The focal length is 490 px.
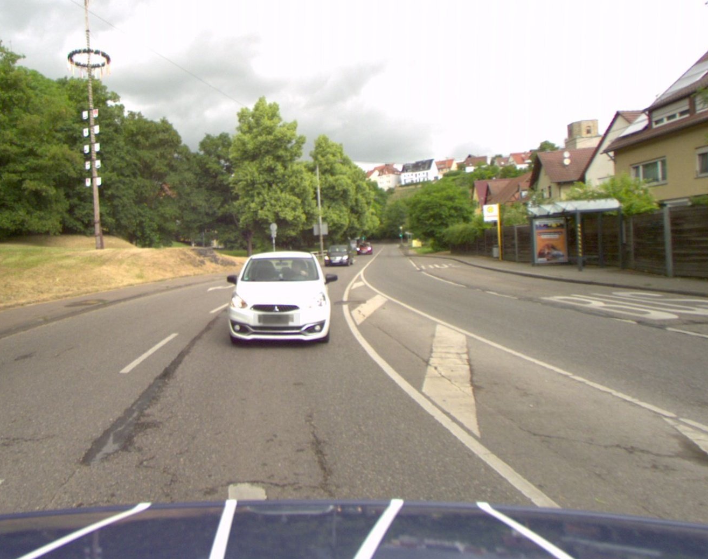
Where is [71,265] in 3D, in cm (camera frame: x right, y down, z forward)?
(-1344, -59, 2092)

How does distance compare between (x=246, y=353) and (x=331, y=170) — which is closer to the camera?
(x=246, y=353)

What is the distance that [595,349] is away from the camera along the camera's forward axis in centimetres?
866

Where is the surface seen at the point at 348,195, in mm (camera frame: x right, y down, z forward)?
(-1343, -10214, 61105)

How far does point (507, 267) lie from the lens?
26887 mm

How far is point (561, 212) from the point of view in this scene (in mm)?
22347

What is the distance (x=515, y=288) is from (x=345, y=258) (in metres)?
19.5

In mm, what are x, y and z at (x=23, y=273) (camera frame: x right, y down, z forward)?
(-13204, -155, 17117)

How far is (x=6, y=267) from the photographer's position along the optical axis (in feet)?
60.1

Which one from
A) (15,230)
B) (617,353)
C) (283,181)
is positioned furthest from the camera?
(283,181)

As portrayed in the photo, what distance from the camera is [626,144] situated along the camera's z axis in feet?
111

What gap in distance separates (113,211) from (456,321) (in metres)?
41.0

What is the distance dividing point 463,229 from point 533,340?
35369mm

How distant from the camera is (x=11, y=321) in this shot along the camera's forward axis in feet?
32.6

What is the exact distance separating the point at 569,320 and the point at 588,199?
11.7m

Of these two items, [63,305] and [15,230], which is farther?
[15,230]

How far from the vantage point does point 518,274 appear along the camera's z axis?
22710 millimetres

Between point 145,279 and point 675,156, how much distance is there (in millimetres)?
28643

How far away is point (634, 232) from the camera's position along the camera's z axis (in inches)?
794

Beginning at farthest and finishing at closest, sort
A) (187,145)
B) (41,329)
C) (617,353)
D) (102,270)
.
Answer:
(187,145) → (102,270) → (41,329) → (617,353)

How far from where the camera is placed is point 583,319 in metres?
11.9

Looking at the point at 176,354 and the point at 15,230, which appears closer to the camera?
the point at 176,354

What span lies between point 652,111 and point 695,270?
65.8 ft
